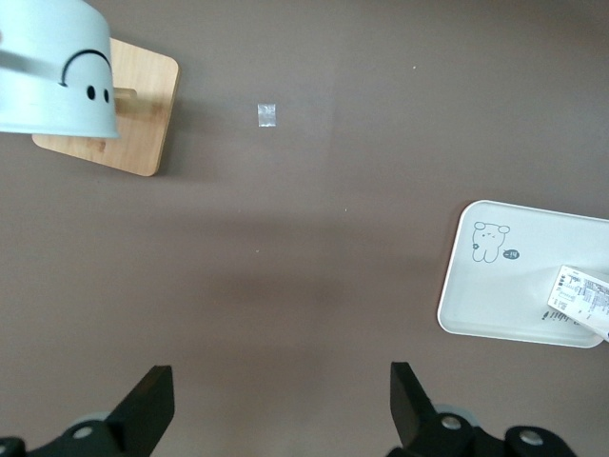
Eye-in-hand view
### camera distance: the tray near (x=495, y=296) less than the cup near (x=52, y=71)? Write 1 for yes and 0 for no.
0

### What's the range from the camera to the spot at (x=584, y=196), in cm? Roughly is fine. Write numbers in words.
Fifty-seven centimetres

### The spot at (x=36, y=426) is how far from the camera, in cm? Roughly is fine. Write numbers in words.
Fifty-eight centimetres

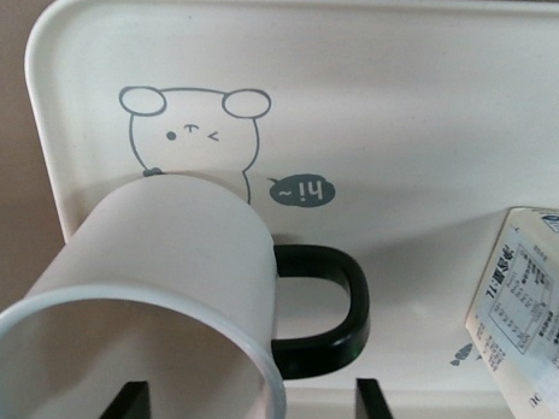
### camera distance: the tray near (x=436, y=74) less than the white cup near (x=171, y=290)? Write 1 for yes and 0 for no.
0

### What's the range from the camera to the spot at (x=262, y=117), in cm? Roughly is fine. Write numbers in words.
Nineteen centimetres

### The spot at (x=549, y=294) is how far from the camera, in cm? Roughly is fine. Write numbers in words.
Eighteen centimetres

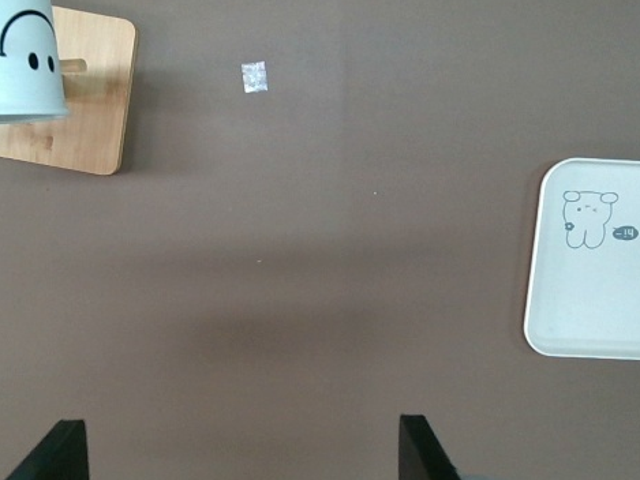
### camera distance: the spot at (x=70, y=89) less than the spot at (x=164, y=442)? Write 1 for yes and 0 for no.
1

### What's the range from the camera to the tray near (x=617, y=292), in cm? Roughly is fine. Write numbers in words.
Sixty-one centimetres

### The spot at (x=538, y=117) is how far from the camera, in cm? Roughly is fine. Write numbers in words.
Fifty-seven centimetres

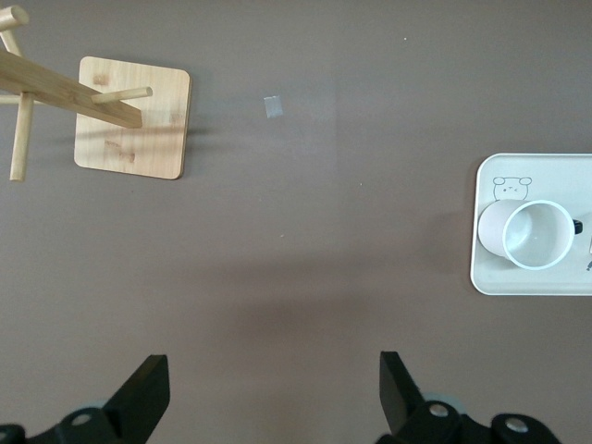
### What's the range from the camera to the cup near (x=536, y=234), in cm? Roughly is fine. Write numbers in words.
Fifty-five centimetres

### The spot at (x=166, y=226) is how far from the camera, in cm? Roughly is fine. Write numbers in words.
Fifty-six centimetres

